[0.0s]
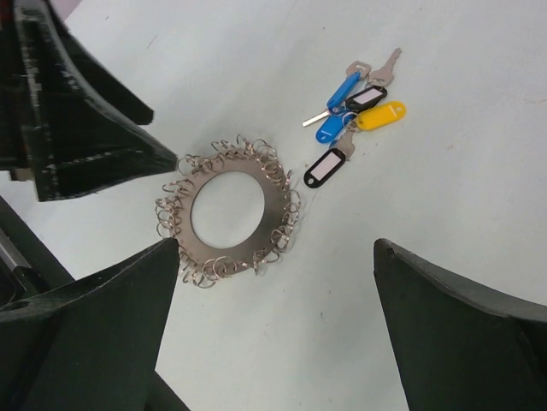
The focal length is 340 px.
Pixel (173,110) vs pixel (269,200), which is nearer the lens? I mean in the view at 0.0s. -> Pixel (269,200).
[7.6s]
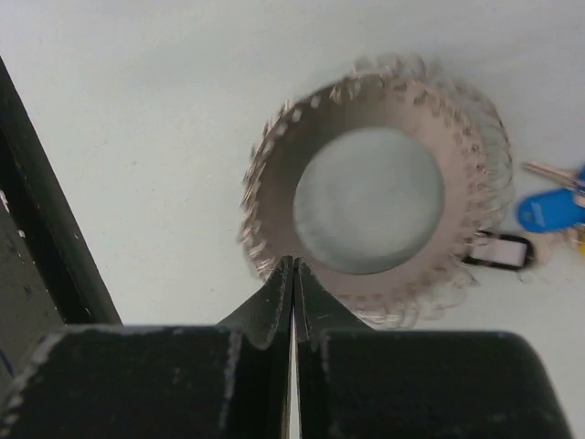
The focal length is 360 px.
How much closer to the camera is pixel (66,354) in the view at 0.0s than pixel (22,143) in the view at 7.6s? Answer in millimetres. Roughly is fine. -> 167 mm.
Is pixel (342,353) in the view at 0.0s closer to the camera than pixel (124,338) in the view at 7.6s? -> No.
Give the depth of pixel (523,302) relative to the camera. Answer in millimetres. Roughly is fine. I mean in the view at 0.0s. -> 78 mm.
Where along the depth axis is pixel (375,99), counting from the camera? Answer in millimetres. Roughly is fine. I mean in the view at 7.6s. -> 204 mm.
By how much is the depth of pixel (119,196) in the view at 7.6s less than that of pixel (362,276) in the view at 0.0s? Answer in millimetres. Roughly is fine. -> 51 mm.
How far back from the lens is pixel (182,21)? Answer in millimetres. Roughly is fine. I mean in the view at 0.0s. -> 488 mm.
